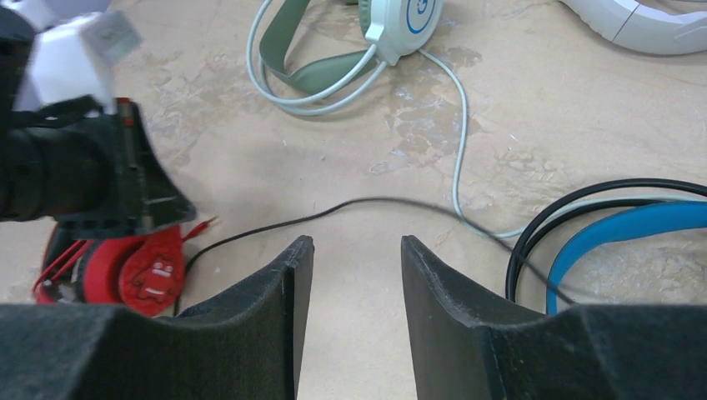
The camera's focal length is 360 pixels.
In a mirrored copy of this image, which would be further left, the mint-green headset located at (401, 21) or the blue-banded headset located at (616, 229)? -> The blue-banded headset
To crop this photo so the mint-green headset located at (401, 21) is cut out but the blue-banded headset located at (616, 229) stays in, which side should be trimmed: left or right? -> Left
